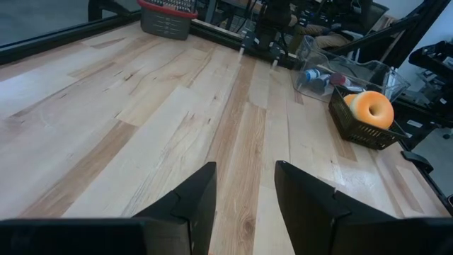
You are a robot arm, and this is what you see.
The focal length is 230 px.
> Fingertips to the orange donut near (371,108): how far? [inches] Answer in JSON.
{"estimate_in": 15.9}
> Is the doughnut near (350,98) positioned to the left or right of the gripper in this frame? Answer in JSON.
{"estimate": "right"}
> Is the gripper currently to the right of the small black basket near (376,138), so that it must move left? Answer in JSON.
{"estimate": false}
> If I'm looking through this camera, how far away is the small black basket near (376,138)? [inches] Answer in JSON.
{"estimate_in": 17.1}
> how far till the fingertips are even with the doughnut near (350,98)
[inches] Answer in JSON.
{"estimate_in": 14.5}
